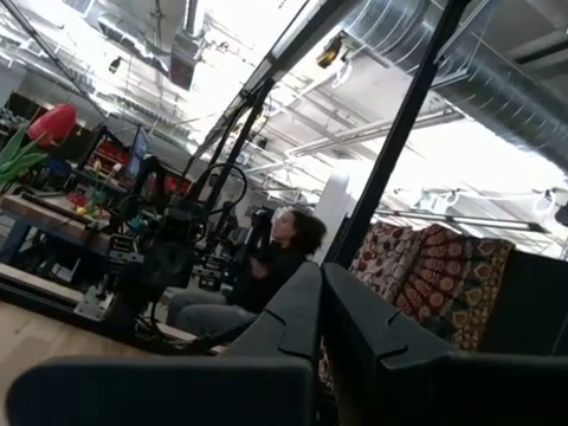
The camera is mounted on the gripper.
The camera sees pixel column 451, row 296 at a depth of 99 inches.
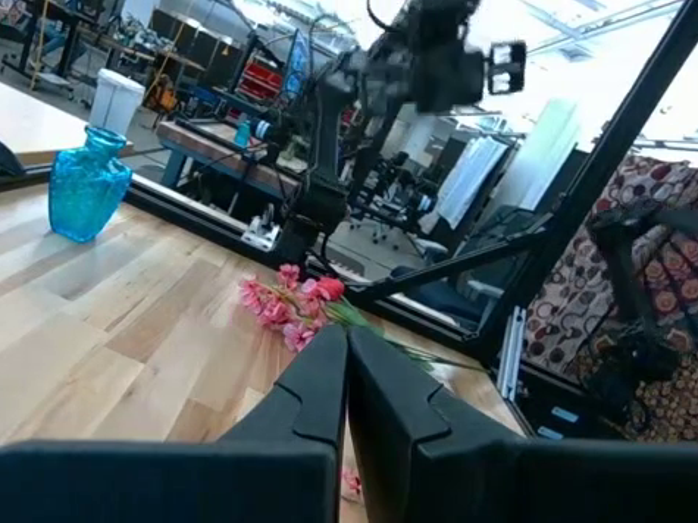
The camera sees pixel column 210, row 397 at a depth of 15 inches.
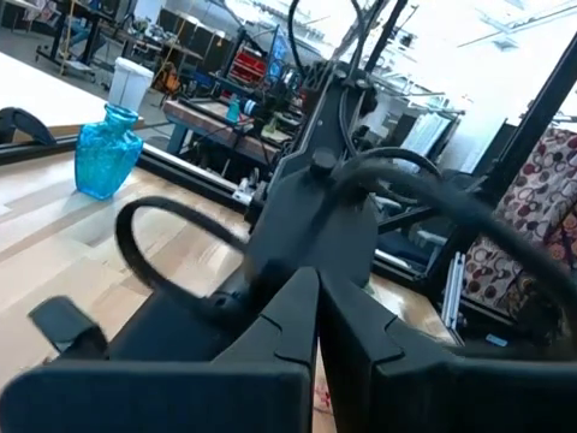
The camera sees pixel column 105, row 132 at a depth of 21 inches.
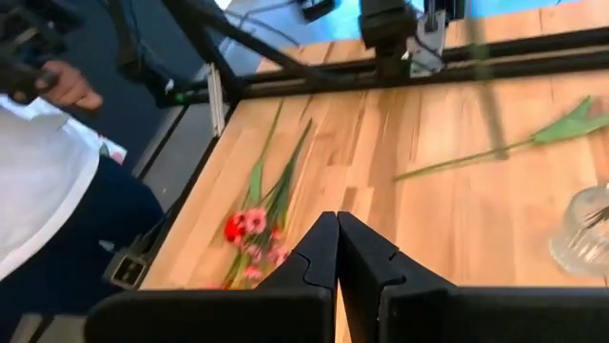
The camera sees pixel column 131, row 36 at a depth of 29 inches.
